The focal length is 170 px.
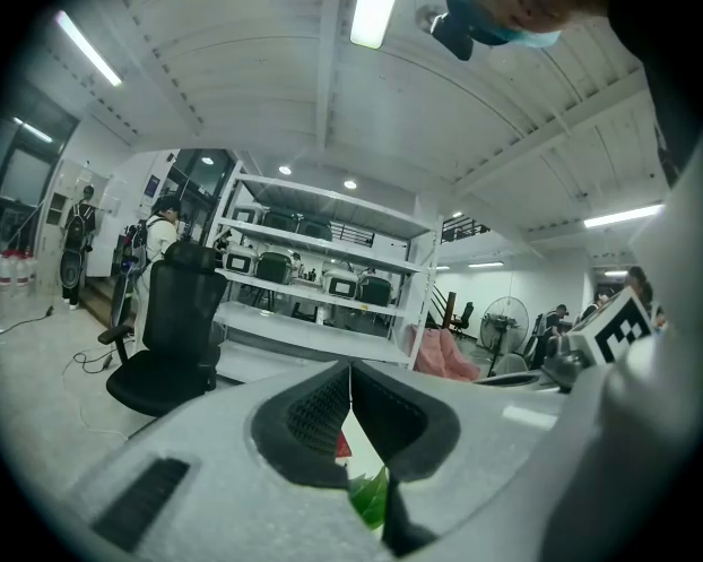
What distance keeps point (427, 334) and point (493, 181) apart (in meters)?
2.276

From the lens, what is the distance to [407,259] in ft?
6.857

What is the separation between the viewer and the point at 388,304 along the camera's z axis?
1.573 m

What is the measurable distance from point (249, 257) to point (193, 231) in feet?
18.352

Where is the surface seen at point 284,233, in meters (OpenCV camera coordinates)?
(-0.530, -0.374, 1.265)

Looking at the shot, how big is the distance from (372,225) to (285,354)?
5.992ft

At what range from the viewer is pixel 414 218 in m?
1.493

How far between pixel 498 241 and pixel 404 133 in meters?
4.138

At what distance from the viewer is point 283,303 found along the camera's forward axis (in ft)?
11.284

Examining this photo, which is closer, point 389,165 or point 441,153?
point 441,153

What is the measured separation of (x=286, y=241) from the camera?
1.499 meters

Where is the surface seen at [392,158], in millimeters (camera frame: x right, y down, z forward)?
(573, -1684, 2018)

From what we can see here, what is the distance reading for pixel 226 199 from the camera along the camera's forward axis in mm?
1196

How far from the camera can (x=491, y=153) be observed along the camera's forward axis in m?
1.349

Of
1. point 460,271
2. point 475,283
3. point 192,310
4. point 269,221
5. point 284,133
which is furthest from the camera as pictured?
point 460,271

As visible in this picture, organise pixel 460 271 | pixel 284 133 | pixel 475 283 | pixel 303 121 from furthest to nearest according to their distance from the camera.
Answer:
pixel 460 271 > pixel 475 283 > pixel 284 133 > pixel 303 121

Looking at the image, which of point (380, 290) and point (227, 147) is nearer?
point (380, 290)

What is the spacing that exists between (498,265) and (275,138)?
20.210 ft

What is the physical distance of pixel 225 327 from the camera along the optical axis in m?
1.724

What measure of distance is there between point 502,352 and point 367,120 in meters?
3.367

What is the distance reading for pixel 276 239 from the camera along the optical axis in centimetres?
151.0

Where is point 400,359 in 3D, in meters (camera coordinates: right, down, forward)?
(0.455, 0.726, 1.477)

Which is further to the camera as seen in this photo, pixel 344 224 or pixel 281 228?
pixel 344 224
